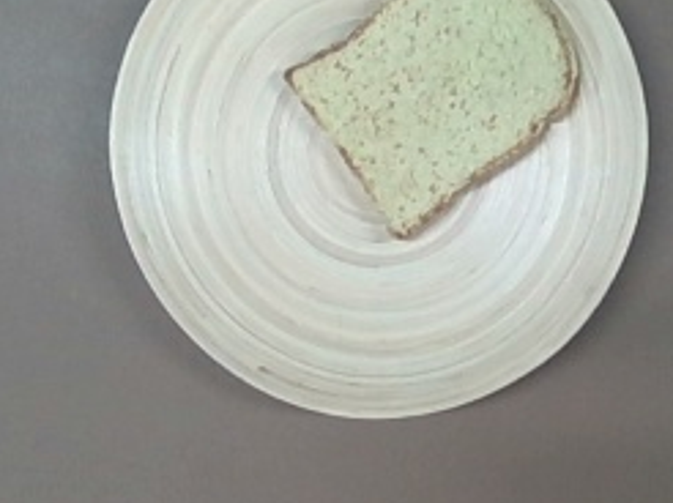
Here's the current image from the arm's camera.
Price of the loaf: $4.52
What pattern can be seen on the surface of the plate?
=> Concentric rings
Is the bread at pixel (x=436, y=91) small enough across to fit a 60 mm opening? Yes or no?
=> no
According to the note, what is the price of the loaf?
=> $4.52
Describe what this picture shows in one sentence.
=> A slice of speckled bread with a brown crust lies on a round, whitish plate against a plain grey surface.
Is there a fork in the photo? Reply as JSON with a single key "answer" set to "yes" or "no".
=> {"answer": "no"}
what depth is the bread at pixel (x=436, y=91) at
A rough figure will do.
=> about 591 mm
